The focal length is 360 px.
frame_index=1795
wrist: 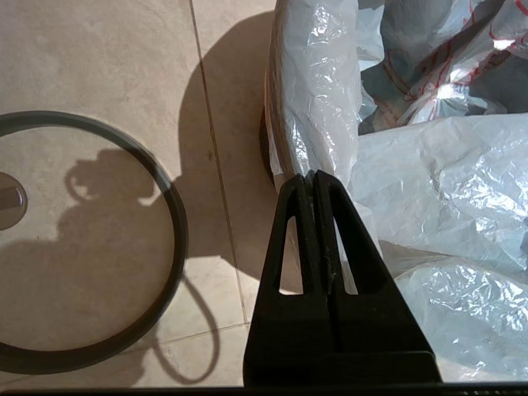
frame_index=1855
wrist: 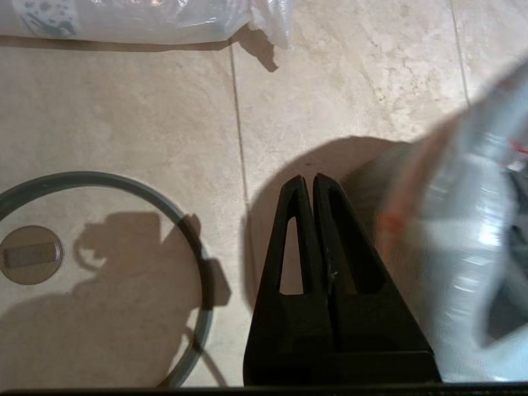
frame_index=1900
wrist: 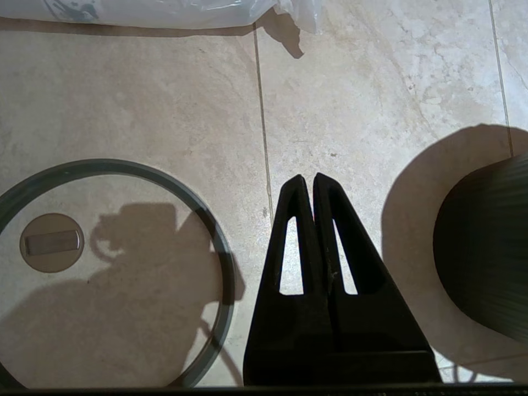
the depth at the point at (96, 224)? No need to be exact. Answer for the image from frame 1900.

36 centimeters.

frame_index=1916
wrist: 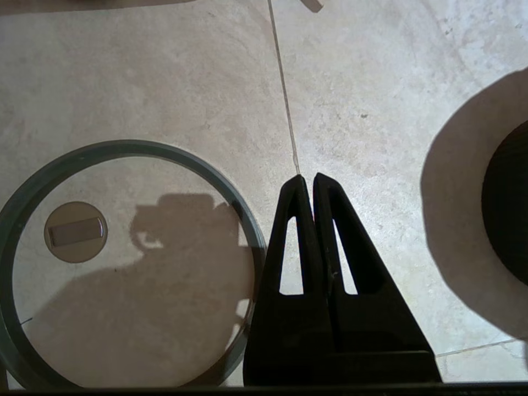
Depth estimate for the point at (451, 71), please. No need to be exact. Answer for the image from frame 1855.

46 centimeters.

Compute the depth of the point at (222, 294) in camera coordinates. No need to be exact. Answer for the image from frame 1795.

40 centimeters.

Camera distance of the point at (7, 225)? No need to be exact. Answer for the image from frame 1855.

36 centimeters.

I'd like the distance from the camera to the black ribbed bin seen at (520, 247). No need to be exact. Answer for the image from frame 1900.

29 centimeters.

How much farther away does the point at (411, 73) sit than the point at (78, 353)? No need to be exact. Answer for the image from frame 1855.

9 centimeters.

